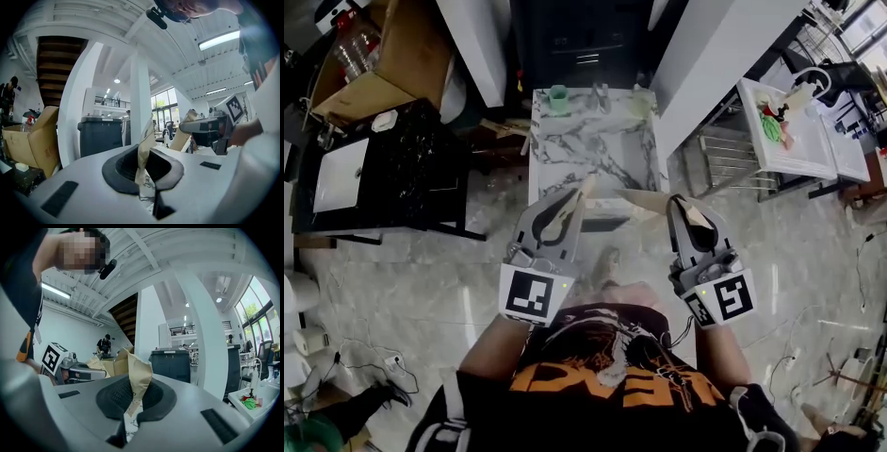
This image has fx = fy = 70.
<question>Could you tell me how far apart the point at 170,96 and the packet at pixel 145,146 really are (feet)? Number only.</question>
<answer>21.5</answer>
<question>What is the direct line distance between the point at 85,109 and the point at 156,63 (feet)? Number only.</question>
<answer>6.8</answer>
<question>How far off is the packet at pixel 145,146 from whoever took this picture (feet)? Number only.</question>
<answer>0.3</answer>
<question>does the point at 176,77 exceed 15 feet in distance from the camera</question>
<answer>No</answer>
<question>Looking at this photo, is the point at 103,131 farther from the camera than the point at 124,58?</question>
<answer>No</answer>
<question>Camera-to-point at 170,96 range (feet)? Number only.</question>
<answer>19.0</answer>
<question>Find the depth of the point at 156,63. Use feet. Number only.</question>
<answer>4.7</answer>
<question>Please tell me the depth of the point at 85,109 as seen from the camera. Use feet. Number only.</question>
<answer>4.4</answer>
